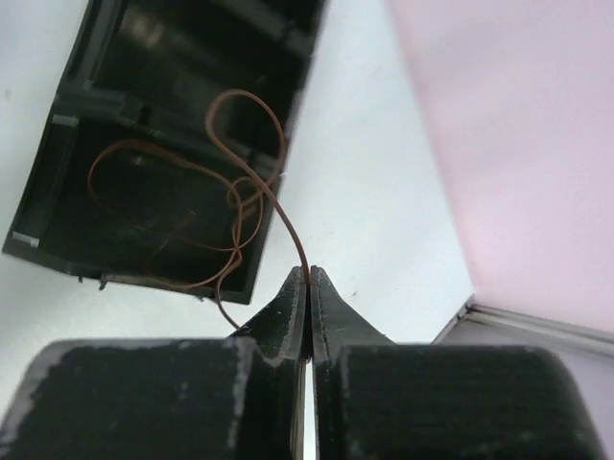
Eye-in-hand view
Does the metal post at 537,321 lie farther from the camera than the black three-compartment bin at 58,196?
Yes.
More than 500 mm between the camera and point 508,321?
Yes.
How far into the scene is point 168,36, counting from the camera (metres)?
Roughly 0.349 m.
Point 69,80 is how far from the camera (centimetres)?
Roughly 27.9 cm.
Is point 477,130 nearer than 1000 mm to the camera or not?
Yes.
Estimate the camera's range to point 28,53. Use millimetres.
Roughly 292 mm.
